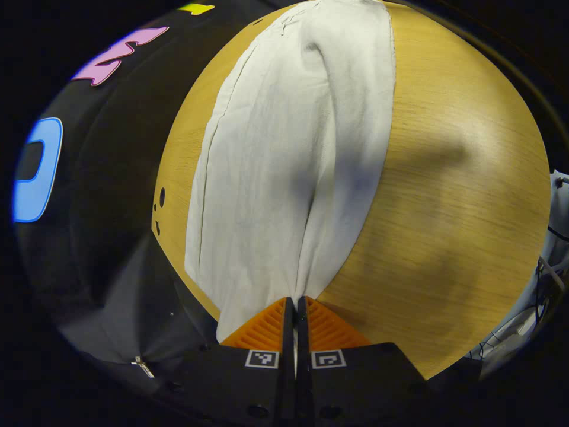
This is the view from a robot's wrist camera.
What's the camera depth reading for the white trousers seen at (292, 160) (centimetres)? 13.9 cm
Need the closer of the wooden table seen at (451, 195) and the point at (354, 86) to the camera. The wooden table seen at (451, 195)
does the point at (402, 295) sit further than 20 cm away from the lens
True or false? False
Out of the point at (283, 142) and the point at (269, 321), which is closer in? The point at (269, 321)
Report the depth value at the point at (310, 139). Report lengths in centimetres. 12.8 cm
the point at (436, 161) further from lens than the point at (207, 193)
True or false? False
